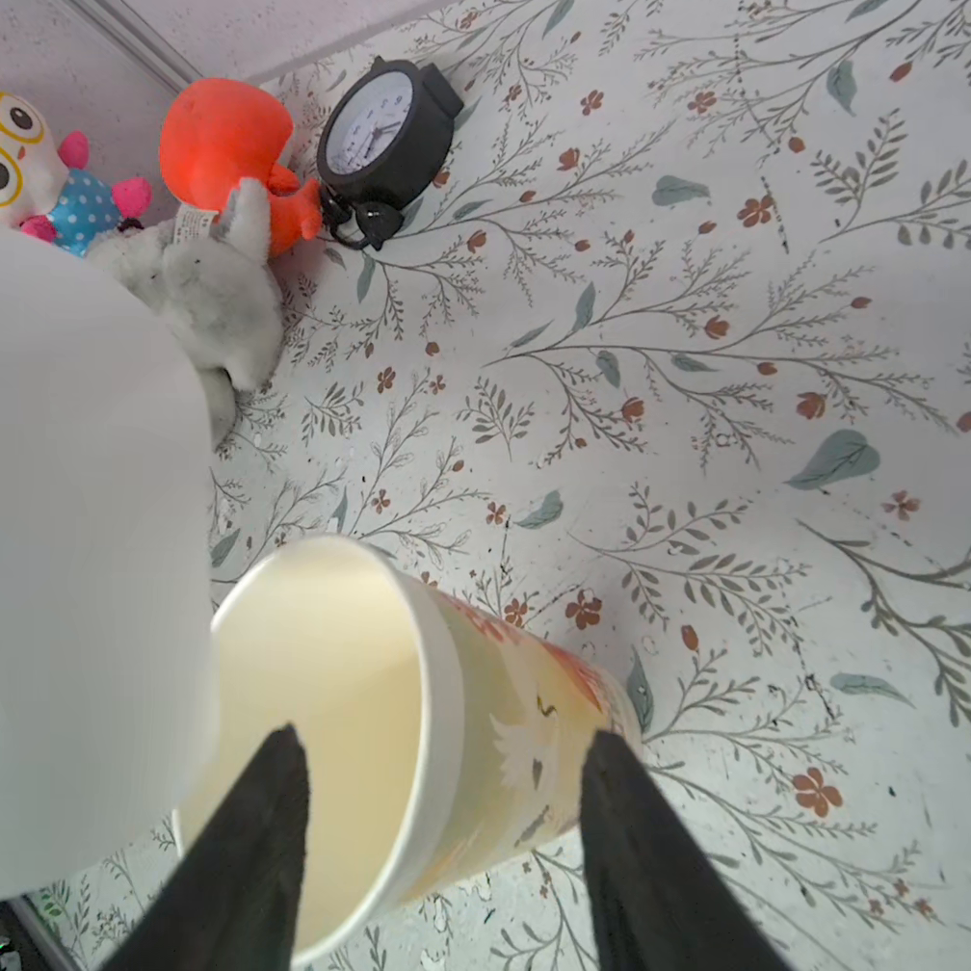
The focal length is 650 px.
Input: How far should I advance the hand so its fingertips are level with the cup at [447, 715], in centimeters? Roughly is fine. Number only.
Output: 4
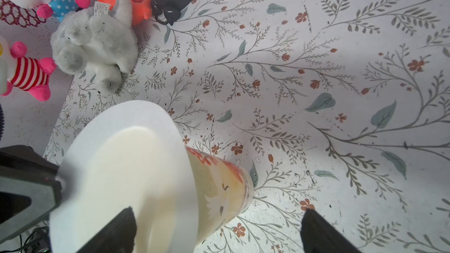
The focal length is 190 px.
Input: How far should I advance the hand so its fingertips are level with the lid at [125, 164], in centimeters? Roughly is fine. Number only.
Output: 4
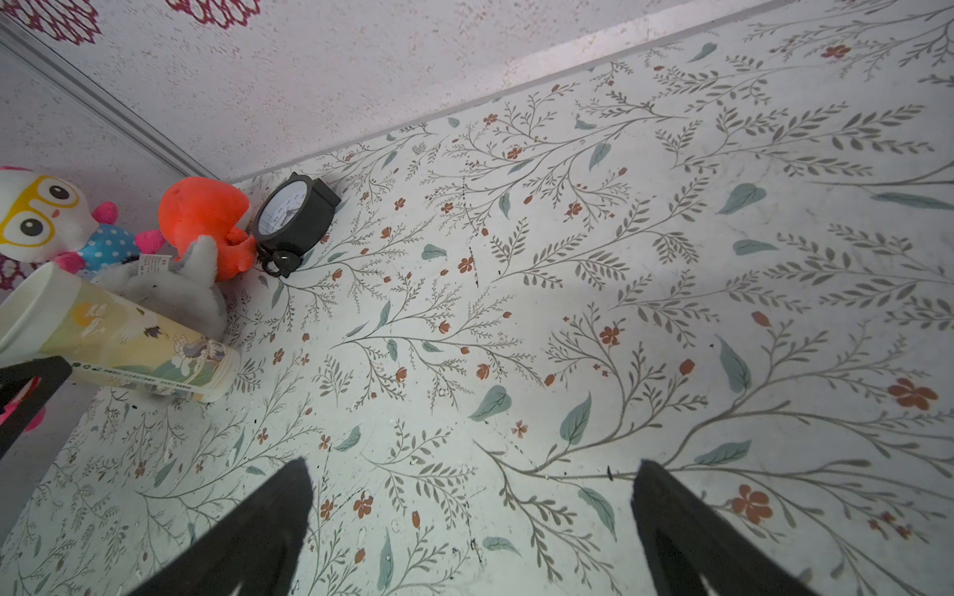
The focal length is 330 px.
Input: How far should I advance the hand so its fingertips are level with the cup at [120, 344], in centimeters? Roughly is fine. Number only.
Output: 18
